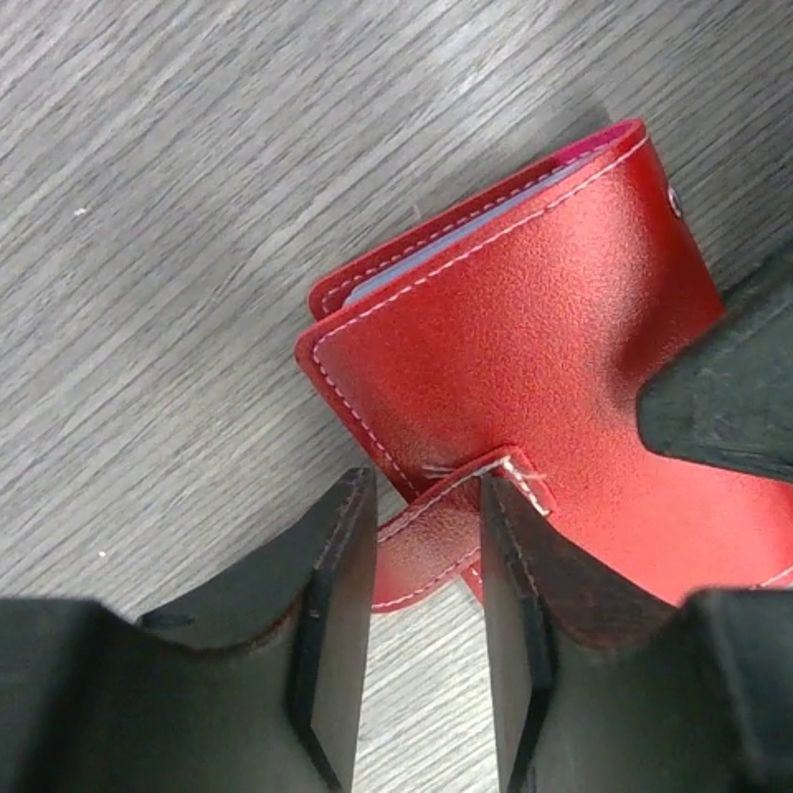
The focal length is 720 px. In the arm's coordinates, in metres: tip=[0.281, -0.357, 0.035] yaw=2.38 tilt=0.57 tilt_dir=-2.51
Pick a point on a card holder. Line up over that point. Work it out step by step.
Card holder: at (493, 334)
Going straight down, the gripper lands at: (422, 485)
Offset right in the picture: about 0.013 m
Offset up in the picture: about 0.033 m
Picture right, in the arm's axes = (cos(yaw), sin(yaw)) = (cos(2.38), sin(2.38)) = (-0.724, 0.690)
Picture up, in the arm's axes = (-sin(yaw), cos(yaw)) = (-0.690, -0.724)
Move = offset right * picture right + offset up * picture up = 0.013 * (-0.724, 0.690) + 0.033 * (-0.690, -0.724) = (-0.032, -0.015) m
Target = tip + move = (0.281, -0.357) + (-0.032, -0.015) = (0.249, -0.372) m
Distance to move = sqrt((-0.032)^2 + (-0.015)^2) = 0.035 m
Lined up already (within 0.02 m)? 0.035 >= 0.02, so no
